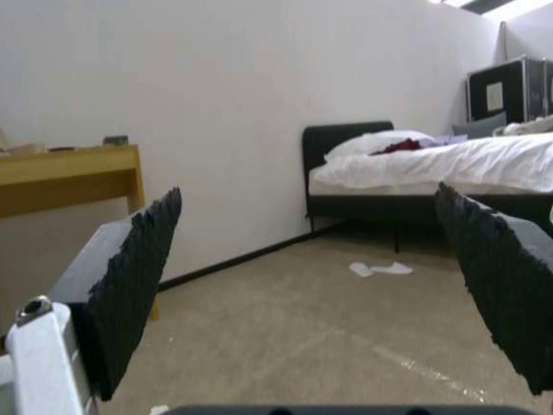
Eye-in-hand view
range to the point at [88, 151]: 172.8 cm
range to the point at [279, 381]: 115.7 cm
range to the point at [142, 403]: 116.4 cm
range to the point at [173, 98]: 234.4 cm
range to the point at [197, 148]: 244.2 cm
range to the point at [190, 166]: 240.7 cm
